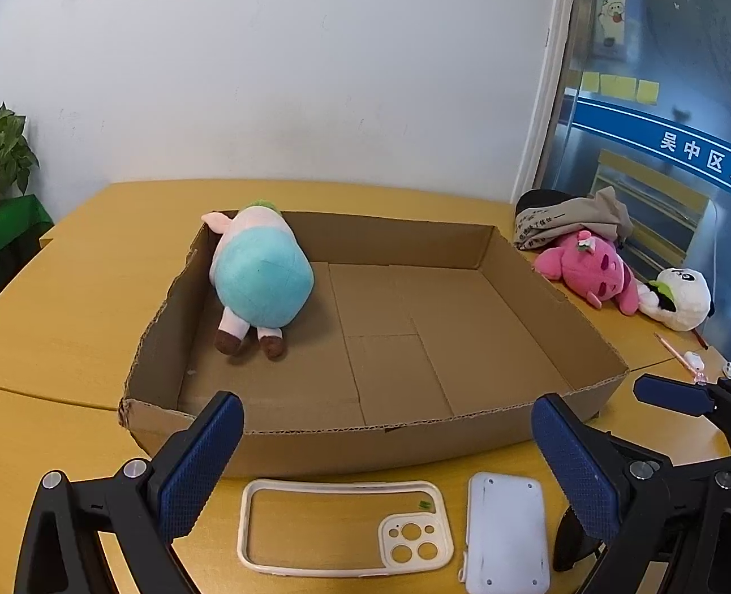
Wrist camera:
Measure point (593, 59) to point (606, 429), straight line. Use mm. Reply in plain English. In the real scene, point (593, 59) and point (606, 429) are separated by 1144 mm, point to point.
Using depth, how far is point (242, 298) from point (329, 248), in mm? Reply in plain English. A straight line from point (242, 298) to point (329, 248) would be 218 mm long.
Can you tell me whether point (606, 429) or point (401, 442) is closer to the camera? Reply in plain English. Between point (606, 429) and point (401, 442), the one closer to the camera is point (401, 442).
